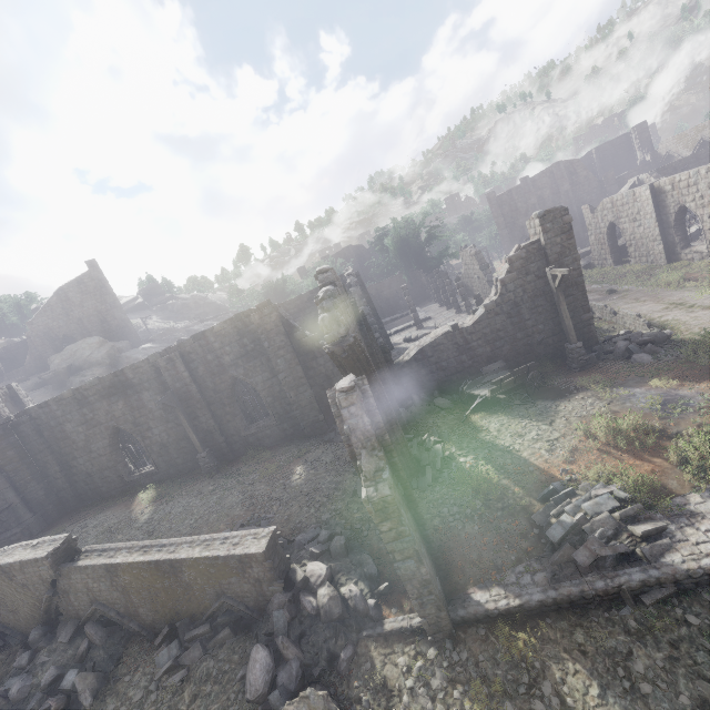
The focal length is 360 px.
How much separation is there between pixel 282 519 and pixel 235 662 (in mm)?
4294

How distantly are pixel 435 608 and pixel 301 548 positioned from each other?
15.2 ft

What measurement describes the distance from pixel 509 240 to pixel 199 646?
60344mm

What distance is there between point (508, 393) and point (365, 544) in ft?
30.9

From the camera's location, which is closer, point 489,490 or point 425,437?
point 489,490

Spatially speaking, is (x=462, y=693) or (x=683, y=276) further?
(x=683, y=276)

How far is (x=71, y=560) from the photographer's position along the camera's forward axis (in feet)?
35.4

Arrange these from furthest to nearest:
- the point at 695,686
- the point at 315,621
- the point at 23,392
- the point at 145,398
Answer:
the point at 23,392
the point at 145,398
the point at 315,621
the point at 695,686

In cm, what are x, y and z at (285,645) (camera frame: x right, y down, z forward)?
(-162, 679, 830)

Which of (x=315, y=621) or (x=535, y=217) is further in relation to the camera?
(x=535, y=217)

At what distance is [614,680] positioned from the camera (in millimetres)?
6422

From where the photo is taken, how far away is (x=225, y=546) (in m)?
9.64

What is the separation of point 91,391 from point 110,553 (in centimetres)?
1184

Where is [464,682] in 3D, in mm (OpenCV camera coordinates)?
(2206, 6619, 7168)

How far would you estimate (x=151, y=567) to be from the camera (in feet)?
31.4

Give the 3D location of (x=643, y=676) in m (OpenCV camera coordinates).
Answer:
(5.15, 5.72, 6.32)

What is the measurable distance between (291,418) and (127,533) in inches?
338

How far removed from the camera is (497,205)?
54.9m

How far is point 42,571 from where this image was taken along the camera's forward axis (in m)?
10.0

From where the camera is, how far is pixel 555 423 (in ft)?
41.0

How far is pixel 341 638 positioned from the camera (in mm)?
8453

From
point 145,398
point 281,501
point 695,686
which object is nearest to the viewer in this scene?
point 695,686

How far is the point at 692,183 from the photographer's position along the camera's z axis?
71.8 ft
